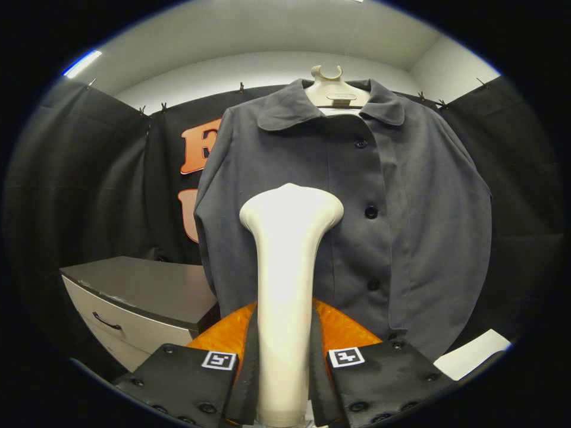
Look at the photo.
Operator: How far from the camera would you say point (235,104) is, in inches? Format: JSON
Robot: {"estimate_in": 37.5}
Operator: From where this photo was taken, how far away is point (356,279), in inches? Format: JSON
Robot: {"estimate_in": 8.2}
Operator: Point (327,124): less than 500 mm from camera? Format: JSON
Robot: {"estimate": true}
